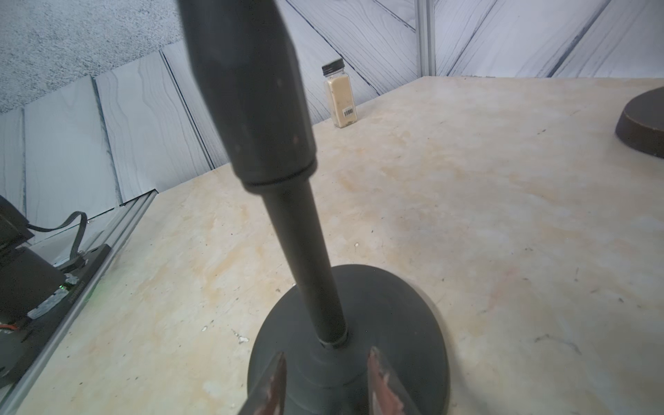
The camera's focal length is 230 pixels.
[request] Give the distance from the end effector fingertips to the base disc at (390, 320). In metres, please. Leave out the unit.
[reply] 0.054
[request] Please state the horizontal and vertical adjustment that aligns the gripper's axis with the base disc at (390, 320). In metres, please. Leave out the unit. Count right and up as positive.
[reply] 0.036, -0.021
